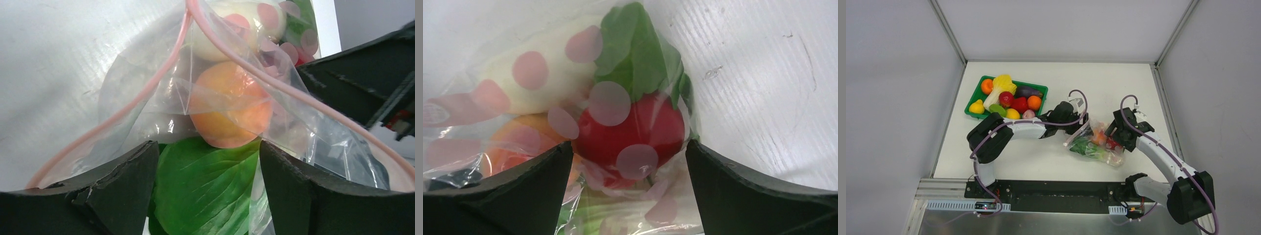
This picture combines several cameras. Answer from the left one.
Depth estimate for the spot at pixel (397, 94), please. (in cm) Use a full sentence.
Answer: The camera is separated from the spot at pixel (397, 94) by 13.8 cm.
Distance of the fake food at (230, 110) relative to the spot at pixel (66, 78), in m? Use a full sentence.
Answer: The direct distance between the spot at pixel (66, 78) and the fake food at (230, 110) works out to 0.118 m.
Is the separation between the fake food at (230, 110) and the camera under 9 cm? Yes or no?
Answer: No
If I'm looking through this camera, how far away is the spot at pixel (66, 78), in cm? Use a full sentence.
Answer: The camera sees the spot at pixel (66, 78) at a depth of 14.8 cm.
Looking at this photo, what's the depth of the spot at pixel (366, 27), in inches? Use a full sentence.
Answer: Looking through the camera, the spot at pixel (366, 27) is about 17.7 in away.
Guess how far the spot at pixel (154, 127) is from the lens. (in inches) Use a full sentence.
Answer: Measured from the camera, the spot at pixel (154, 127) is 7.5 in away.
